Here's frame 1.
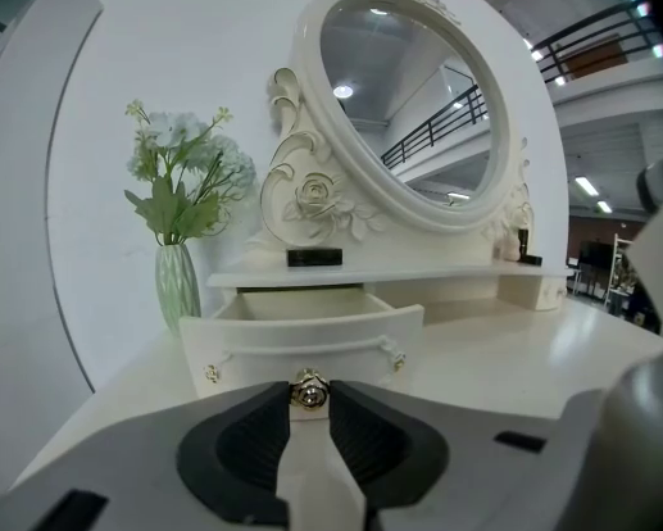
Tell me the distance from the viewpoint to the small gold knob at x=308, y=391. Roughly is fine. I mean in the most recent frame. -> 4in.
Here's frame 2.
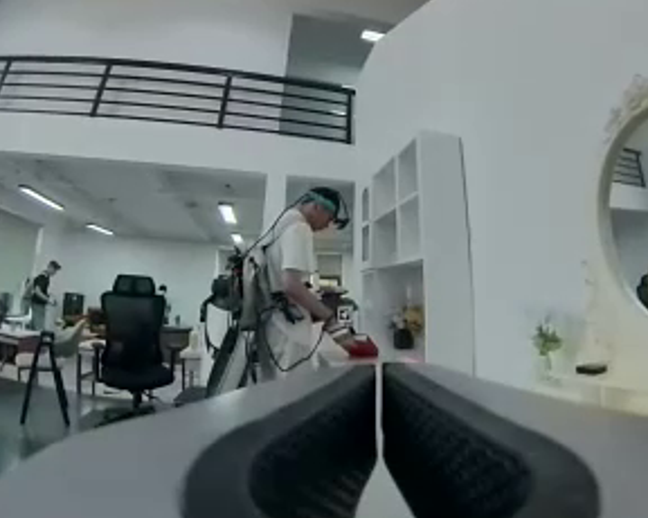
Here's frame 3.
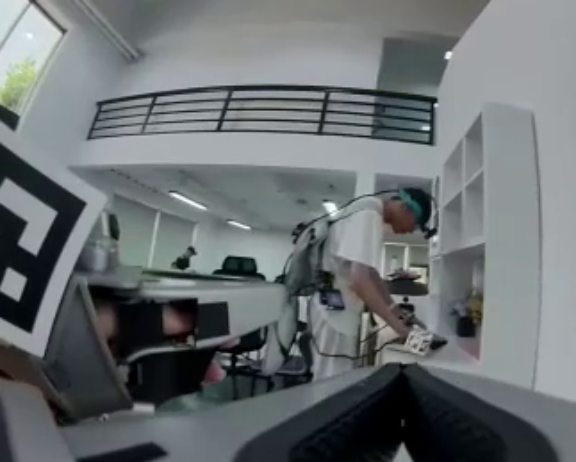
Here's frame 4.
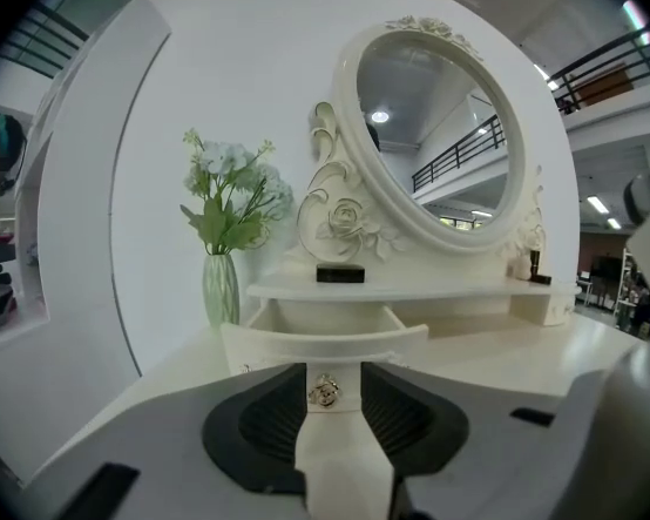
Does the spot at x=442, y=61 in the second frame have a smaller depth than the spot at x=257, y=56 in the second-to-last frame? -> Yep.
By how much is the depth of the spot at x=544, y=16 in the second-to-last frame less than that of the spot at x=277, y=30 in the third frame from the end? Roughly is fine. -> 132in.
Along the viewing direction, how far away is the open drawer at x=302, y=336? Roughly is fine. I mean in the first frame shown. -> 4in.
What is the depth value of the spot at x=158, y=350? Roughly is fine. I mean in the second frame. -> 103in.
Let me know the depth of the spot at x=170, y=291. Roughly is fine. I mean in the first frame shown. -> 7in.
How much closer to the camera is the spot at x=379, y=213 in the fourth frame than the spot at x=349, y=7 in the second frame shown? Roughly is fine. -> 146in.
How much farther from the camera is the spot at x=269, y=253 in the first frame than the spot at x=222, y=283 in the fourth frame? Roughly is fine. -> 2in.
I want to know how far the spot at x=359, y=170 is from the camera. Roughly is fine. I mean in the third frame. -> 129in.
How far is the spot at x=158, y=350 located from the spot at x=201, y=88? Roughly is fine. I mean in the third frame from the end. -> 114in.
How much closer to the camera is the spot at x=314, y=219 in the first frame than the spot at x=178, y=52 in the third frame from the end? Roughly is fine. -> 132in.
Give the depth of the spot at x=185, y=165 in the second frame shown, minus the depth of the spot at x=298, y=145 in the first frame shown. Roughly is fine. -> 126in.
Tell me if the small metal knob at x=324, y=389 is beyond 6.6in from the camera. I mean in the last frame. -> Nope.
